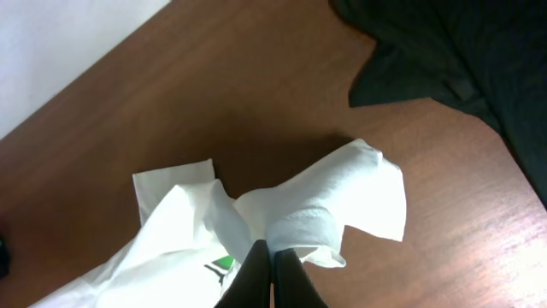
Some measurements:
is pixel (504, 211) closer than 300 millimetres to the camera no
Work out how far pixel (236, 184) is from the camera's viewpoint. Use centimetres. approx. 48.6 centimetres
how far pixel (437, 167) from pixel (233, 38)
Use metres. approx. 0.405 metres
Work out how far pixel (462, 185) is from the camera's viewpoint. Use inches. approx. 15.9 inches
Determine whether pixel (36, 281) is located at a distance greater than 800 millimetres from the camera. no
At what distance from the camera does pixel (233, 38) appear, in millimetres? approx. 508 millimetres
